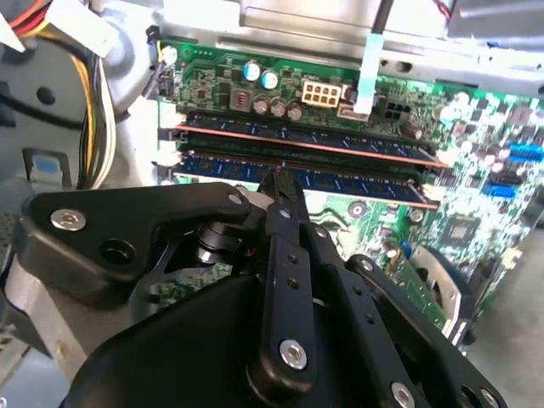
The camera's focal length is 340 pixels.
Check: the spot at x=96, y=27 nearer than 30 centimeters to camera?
Yes
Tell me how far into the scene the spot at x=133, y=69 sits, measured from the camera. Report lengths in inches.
7.2 inches
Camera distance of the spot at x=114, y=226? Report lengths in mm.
73 millimeters
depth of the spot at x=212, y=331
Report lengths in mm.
67 millimeters
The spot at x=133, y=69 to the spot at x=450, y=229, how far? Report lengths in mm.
218 millimeters
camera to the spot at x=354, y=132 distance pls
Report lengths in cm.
19.0 centimeters
